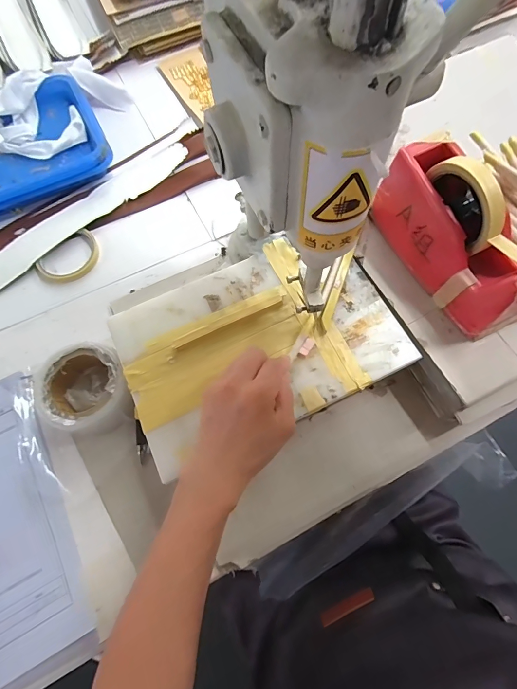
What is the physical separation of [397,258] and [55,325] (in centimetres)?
44.4

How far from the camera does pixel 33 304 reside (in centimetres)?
48.7

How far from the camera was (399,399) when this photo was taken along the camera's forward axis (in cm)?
43.3

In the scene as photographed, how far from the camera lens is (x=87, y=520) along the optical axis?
1.288 ft

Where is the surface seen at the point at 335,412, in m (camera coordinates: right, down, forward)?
(0.092, 0.081, 0.430)

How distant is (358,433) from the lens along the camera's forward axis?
421 millimetres

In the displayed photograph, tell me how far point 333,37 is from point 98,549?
46.5 centimetres

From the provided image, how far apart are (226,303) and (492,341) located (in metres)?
0.293

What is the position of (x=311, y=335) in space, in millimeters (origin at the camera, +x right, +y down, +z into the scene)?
(59, -10, 398)

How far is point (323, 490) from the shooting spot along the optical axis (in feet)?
1.305

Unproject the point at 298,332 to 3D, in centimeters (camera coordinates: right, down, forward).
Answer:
(4.5, -1.4, 40.2)

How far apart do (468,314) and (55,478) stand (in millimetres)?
483

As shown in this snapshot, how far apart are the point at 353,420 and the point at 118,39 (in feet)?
2.459

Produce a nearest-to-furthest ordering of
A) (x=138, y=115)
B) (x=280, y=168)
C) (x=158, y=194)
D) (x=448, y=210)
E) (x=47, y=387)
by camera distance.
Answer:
(x=280, y=168), (x=448, y=210), (x=47, y=387), (x=158, y=194), (x=138, y=115)

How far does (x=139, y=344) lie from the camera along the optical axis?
39.6 centimetres

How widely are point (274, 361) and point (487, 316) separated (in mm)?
217

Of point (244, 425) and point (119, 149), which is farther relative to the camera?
point (119, 149)

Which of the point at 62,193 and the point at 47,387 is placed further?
the point at 62,193

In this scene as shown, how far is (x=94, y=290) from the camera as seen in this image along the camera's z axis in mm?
499

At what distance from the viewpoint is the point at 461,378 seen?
373 mm

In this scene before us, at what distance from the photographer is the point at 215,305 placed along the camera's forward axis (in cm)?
41.9

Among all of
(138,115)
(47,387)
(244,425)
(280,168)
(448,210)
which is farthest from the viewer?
(138,115)

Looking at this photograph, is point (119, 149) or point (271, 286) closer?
point (271, 286)
